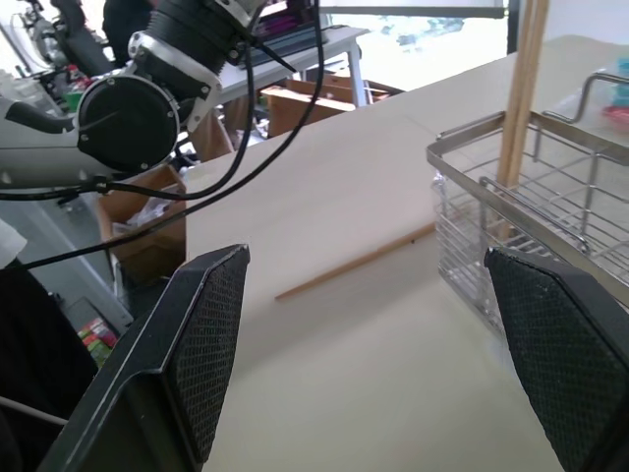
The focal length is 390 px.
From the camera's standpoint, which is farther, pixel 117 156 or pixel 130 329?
pixel 117 156

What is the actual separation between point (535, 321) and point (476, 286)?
0.25m

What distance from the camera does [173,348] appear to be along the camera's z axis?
0.193 ft

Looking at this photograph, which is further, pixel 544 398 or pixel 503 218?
pixel 503 218

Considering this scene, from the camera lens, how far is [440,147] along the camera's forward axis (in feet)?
0.93

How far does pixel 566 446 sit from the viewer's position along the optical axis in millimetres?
68

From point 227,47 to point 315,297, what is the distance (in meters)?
0.23

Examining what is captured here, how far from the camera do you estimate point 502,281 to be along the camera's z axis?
9.3cm

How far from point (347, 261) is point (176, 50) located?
0.25m

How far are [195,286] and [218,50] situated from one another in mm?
263

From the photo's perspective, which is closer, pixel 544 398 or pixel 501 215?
pixel 544 398

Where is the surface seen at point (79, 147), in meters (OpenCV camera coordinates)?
(-0.164, -0.062, 0.274)

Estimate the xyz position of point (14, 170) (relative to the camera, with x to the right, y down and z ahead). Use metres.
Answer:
(-0.222, -0.048, 0.289)

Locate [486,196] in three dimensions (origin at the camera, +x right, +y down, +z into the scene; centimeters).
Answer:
(10.4, -2.3, 23.0)

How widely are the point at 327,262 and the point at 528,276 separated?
1.104ft

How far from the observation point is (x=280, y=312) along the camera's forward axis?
378 mm

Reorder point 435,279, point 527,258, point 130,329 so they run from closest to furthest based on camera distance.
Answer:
point 130,329
point 527,258
point 435,279

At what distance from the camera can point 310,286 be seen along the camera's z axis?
0.39 meters

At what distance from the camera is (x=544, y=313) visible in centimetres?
7.5

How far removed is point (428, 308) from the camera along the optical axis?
340 mm

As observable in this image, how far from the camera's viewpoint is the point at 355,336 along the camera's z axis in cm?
33.5

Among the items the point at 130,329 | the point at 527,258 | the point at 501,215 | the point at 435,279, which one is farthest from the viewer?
the point at 435,279

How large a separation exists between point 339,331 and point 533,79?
251 millimetres
